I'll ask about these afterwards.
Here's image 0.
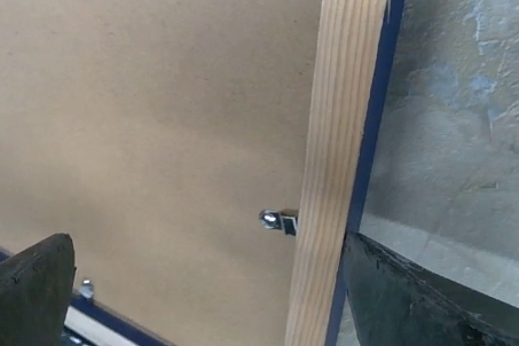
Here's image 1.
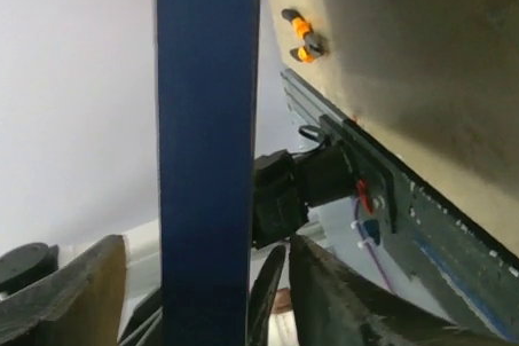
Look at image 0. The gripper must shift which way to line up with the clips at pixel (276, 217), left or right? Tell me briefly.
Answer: For the clips at pixel (276, 217), it's right.
